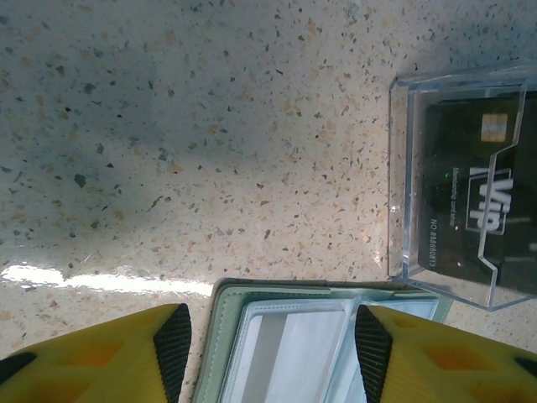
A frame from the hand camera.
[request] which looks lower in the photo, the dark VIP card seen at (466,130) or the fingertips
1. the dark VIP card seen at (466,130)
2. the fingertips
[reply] 2
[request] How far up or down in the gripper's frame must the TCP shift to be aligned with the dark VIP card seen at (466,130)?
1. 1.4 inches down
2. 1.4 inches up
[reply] 2
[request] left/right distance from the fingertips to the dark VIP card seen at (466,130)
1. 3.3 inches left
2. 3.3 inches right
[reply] 2
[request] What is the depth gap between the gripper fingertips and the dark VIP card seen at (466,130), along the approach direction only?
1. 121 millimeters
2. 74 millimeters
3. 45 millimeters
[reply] 2
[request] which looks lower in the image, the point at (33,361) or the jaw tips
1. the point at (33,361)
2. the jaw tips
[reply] 1
